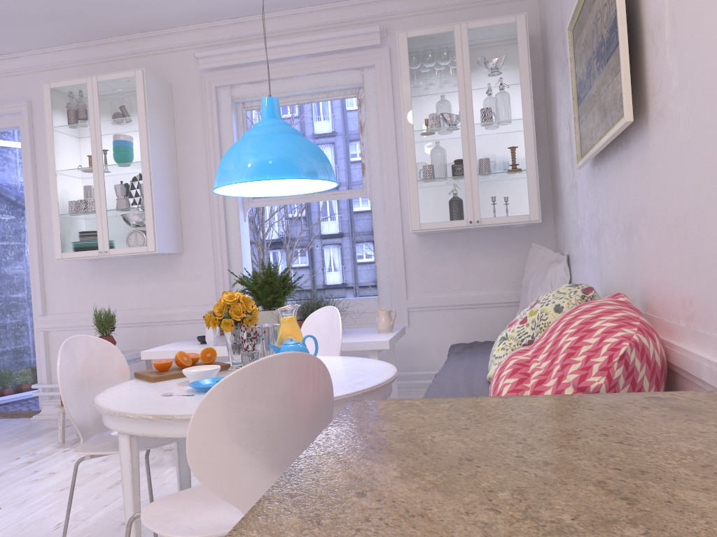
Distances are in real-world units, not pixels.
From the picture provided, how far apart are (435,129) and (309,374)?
276cm

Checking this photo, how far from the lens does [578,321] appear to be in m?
1.74

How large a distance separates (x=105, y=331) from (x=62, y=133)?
4.85 ft

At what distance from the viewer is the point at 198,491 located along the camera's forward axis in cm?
174

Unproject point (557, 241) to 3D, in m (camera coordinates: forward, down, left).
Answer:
(4.14, -0.18, -1.33)

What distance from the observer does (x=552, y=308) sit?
2.29 meters

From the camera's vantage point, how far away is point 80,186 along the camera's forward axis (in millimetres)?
4487

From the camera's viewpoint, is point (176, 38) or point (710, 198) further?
point (176, 38)

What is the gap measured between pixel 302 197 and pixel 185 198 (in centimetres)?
90

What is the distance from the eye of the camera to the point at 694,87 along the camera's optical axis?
1.41 meters

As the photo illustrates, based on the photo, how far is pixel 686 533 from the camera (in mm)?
414

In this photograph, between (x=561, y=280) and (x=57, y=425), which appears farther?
(x=57, y=425)

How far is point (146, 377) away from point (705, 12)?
2.25 metres

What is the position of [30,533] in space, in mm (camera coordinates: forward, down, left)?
(2646, 1129, 1398)

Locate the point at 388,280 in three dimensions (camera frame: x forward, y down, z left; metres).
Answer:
(4.49, 0.08, -0.22)

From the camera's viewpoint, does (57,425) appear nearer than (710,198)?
No

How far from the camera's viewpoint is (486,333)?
4.33 metres

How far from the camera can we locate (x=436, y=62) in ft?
13.0

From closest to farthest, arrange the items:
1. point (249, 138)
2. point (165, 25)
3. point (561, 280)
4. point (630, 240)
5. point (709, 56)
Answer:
point (709, 56)
point (630, 240)
point (249, 138)
point (561, 280)
point (165, 25)

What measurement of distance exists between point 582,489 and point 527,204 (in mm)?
3534

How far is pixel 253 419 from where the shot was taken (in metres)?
1.44

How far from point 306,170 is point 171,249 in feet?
7.69

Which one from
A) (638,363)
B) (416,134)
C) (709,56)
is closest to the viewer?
(709,56)
